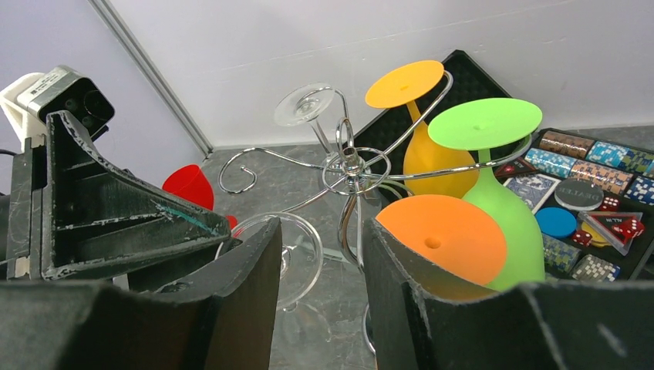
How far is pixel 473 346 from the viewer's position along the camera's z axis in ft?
0.14

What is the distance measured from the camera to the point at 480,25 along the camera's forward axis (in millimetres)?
592

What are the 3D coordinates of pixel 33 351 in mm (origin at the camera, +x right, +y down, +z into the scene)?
(-27, 15, 30)

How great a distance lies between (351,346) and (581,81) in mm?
618

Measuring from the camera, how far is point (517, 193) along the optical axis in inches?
20.31

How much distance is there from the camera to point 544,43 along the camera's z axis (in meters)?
0.58

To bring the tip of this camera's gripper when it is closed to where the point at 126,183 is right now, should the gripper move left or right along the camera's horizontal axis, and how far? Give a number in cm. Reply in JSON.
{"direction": "left", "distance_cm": 10.8}

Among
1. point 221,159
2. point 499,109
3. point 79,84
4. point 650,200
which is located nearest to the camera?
point 79,84

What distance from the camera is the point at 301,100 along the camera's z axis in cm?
34.9

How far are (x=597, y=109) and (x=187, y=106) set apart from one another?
1.01 metres

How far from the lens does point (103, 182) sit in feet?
0.60

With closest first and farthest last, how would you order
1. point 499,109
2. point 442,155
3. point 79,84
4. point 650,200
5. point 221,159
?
point 79,84 < point 499,109 < point 442,155 < point 650,200 < point 221,159

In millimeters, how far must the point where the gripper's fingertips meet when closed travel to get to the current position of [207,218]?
68

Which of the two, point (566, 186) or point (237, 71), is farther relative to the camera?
point (237, 71)

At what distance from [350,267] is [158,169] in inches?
27.12

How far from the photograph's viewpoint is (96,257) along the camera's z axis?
0.17 m

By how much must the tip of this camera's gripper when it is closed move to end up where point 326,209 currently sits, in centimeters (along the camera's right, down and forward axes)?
(0.4, 3.2, 56.2)

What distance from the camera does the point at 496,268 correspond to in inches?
6.61

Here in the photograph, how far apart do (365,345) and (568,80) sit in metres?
0.59

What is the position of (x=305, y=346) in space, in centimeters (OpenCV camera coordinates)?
(-3.0, 25.0, 51.7)

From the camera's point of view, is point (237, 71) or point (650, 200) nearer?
point (650, 200)

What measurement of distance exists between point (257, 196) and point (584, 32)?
2.344 ft

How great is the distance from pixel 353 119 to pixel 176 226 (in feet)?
2.32

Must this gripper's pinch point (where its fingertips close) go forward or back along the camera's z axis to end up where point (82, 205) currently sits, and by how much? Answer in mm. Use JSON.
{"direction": "forward", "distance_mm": 28}

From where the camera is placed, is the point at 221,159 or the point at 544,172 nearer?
the point at 544,172

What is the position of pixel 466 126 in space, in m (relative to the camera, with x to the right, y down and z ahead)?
(0.104, -0.044, 0.245)

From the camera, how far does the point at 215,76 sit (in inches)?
34.82
